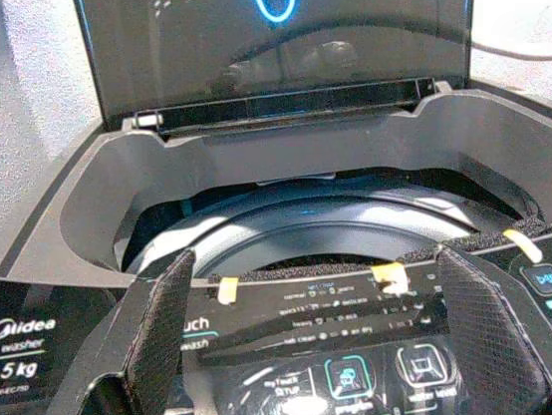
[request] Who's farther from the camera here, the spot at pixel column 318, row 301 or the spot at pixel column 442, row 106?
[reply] the spot at pixel column 442, row 106
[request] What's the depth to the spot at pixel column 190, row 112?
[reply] ~44.5 centimeters
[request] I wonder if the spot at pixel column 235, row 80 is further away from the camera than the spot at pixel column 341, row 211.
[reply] no
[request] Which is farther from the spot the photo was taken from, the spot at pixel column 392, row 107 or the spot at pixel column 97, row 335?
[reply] the spot at pixel column 392, row 107
